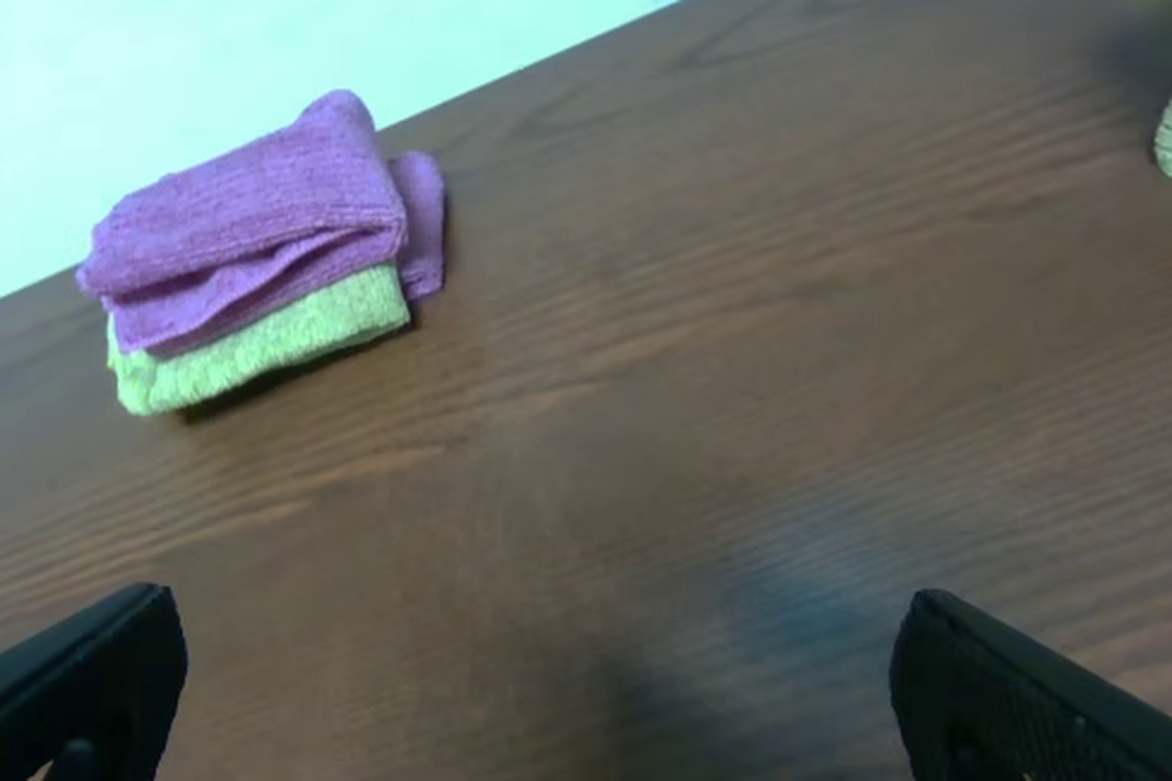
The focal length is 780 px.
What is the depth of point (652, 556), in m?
0.261
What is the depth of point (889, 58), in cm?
43.1
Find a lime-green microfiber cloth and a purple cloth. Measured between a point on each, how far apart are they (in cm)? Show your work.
Lime-green microfiber cloth: at (356, 311), depth ≈ 37.7 cm
Purple cloth: at (248, 229), depth ≈ 35.5 cm
Gap in the image plane ≈ 5.7 cm
Depth gap = 37.7 - 35.5 = 2.2 cm
Distance = √(gap in the image plane² + depth gap²) = √(5.7² + 2.2²) = 6.1 cm
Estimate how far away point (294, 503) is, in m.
0.338
